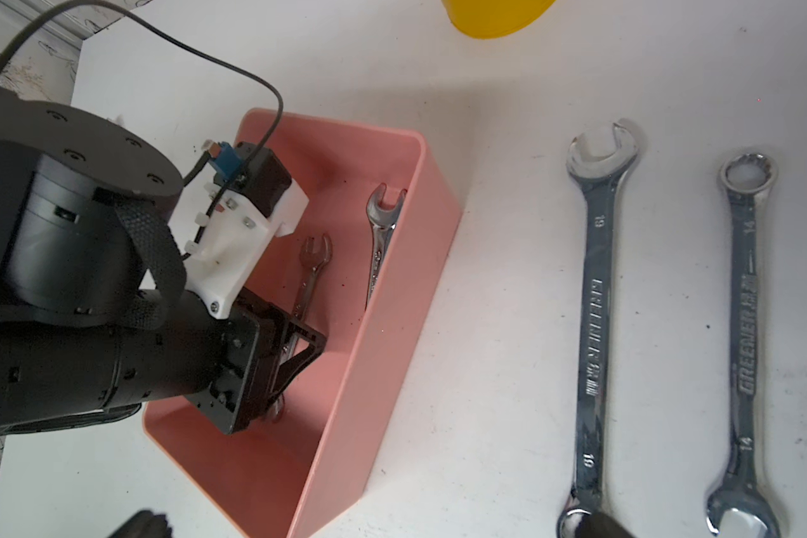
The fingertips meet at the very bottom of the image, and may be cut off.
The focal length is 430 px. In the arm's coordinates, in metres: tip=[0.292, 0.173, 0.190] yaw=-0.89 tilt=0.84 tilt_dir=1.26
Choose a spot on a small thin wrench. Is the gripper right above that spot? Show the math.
Small thin wrench: pixel (380, 216)
Going straight down, the gripper lands at: (527, 448)
Error right in the image ≈ -0.094 m
Error up in the image ≈ 0.151 m
Image right, in the arm's axes = (cos(yaw), sin(yaw)) = (cos(-0.89), sin(-0.89)) = (0.629, -0.777)
Image up, in the arm's axes = (-sin(yaw), cos(yaw)) = (0.777, 0.629)
Move = error right · image right + error up · image up = -0.094 · (0.629, -0.777) + 0.151 · (0.777, 0.629) = (0.058, 0.168) m
Goal = tip + move = (0.292, 0.173) + (0.058, 0.168) = (0.350, 0.341) m
Length of the move = √(0.058² + 0.168²) = 0.178 m
Lined up (within 0.02 m)? 0.178 ≥ 0.02, so no
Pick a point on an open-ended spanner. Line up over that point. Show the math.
Open-ended spanner: pixel (748, 174)
Going straight down, the gripper lands at: (527, 448)
Error right in the image ≈ 0.118 m
Error up in the image ≈ 0.133 m
Image right, in the arm's axes = (cos(yaw), sin(yaw)) = (cos(-0.89), sin(-0.89)) = (0.629, -0.777)
Image up, in the arm's axes = (-sin(yaw), cos(yaw)) = (0.777, 0.629)
Move = error right · image right + error up · image up = 0.118 · (0.629, -0.777) + 0.133 · (0.777, 0.629) = (0.178, -0.008) m
Goal = tip + move = (0.292, 0.173) + (0.178, -0.008) = (0.470, 0.165) m
Length of the move = √(0.178² + (-0.008)²) = 0.178 m
Lined up already (within 0.02 m)? 0.178 ≥ 0.02, so no
